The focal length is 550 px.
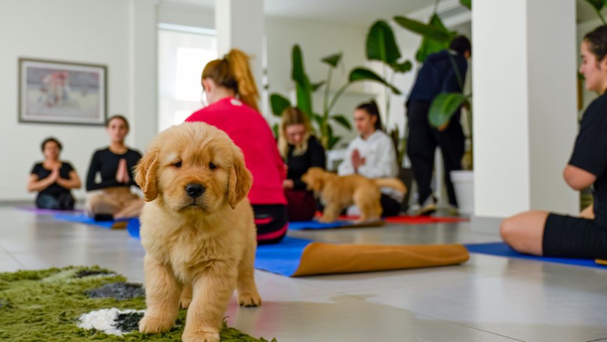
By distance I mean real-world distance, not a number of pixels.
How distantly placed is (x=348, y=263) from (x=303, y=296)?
20.7 inches

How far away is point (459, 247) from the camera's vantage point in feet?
9.28

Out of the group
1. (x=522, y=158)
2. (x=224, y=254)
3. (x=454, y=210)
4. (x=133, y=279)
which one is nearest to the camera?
(x=224, y=254)

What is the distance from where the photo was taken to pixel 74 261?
2.88m

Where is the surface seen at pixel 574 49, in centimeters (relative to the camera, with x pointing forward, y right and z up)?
(416, 205, 92)

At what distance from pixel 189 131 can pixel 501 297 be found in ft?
4.24

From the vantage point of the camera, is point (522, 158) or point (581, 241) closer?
point (581, 241)

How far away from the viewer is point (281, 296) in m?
2.03

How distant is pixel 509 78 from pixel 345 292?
107 inches

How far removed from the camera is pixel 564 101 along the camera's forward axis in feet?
13.5

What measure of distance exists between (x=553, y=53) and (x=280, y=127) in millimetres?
2872

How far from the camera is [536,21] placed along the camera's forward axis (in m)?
4.02

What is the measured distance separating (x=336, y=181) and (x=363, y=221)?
475mm

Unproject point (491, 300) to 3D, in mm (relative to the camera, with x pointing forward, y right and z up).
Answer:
(1953, 667, -458)

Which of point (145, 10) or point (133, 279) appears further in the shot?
point (145, 10)

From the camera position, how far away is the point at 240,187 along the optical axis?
150cm

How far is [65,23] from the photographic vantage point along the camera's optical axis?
10.6 meters

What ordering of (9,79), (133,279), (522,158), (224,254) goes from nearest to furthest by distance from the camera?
1. (224,254)
2. (133,279)
3. (522,158)
4. (9,79)

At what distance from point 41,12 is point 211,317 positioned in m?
10.6

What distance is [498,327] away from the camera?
157 centimetres

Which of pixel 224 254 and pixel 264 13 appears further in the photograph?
pixel 264 13

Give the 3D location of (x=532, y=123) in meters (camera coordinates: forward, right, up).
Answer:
(3.98, 1.66, 0.35)

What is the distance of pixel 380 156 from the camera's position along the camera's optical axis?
19.3 ft
